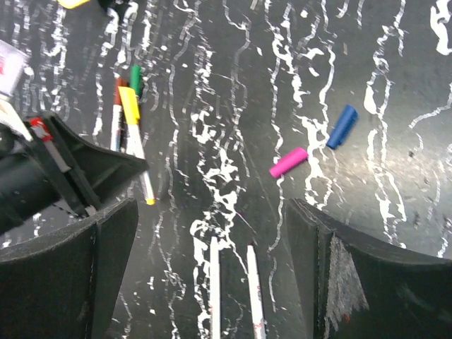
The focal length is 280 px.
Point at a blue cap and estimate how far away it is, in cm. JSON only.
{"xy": [349, 116], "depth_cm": 25.7}
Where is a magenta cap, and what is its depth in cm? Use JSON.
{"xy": [299, 155], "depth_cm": 27.4}
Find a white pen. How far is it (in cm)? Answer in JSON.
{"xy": [253, 275], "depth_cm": 28.7}
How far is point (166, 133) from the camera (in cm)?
36.2
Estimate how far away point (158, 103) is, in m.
0.374
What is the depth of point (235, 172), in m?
0.313
